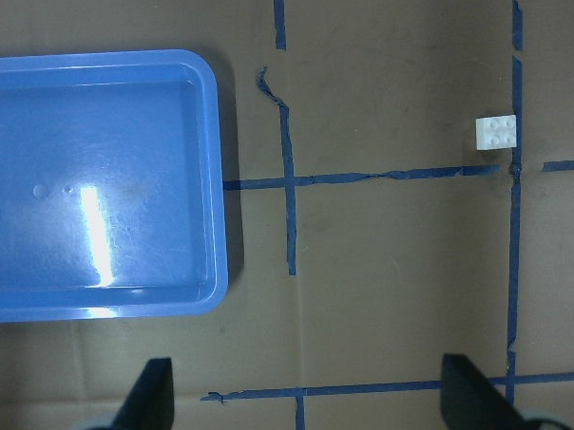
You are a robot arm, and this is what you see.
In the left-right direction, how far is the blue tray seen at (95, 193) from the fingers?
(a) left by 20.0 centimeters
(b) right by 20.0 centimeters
a
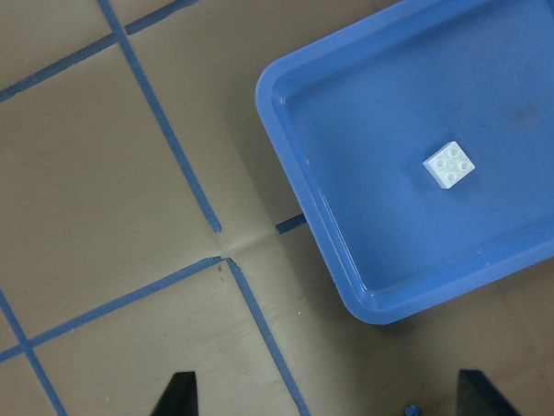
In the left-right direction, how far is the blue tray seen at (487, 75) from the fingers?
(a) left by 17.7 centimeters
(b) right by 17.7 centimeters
b
